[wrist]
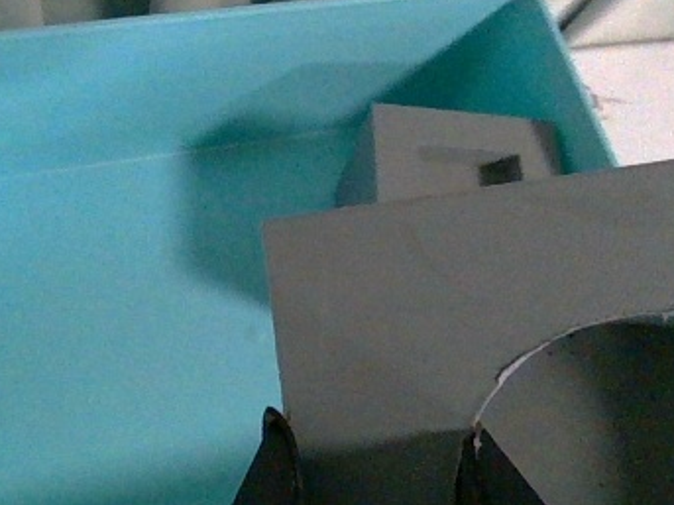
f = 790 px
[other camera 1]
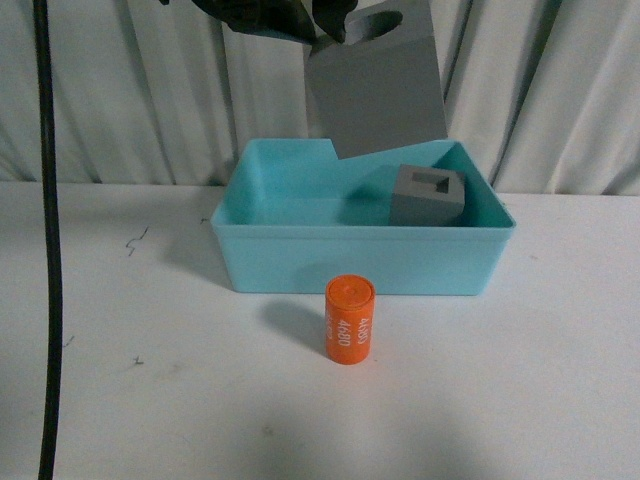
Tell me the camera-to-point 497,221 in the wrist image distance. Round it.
About 10 cm.
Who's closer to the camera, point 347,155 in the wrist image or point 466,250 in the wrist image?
Point 466,250 in the wrist image is nearer the lens.
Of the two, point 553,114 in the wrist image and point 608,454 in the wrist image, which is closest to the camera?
The nearer one is point 608,454 in the wrist image.
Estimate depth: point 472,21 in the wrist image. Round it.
I'd estimate 40 cm.
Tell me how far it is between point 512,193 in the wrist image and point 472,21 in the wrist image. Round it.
31 cm
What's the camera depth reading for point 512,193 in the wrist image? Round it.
The camera is 11 cm from point 512,193 in the wrist image.
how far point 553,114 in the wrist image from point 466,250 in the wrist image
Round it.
Approximately 30 cm.
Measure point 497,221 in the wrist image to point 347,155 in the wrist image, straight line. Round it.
I get 34 cm.
